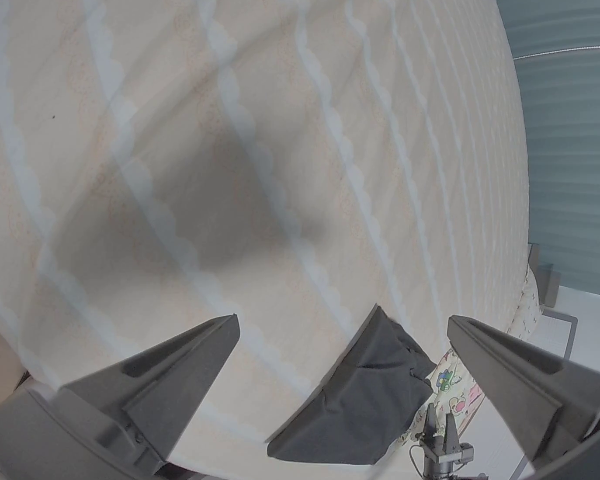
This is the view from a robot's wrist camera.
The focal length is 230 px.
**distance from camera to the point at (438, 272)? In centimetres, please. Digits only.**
32.3

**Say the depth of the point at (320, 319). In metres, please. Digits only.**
0.217

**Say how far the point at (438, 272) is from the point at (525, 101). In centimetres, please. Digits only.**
134.6

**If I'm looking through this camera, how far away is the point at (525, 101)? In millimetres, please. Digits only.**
720

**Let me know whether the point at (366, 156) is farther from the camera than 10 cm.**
Yes.

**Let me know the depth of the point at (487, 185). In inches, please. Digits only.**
15.5

